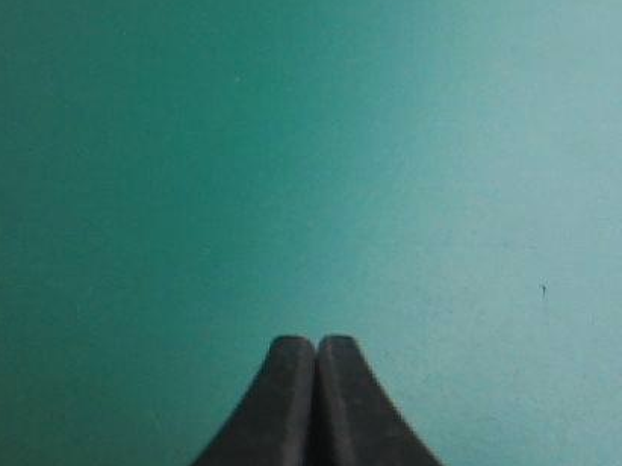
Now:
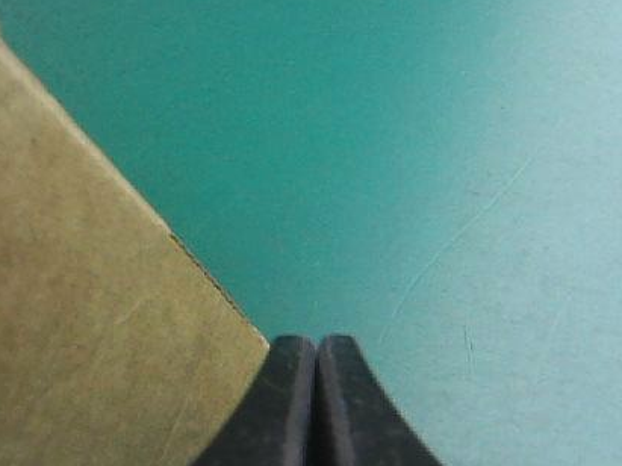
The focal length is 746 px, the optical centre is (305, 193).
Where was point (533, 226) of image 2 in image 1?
hidden
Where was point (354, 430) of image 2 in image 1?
on the gripper
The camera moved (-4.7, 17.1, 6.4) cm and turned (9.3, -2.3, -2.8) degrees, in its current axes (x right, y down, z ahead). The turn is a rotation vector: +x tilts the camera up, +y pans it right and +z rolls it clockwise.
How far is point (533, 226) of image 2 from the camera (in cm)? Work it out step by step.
Same point in image 1: hidden, so can't triangulate
Depth ≈ 25.9 cm
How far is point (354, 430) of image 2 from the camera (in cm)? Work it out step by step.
Same point in image 1: it moves with the camera, so can't triangulate
Depth ≈ 8.9 cm
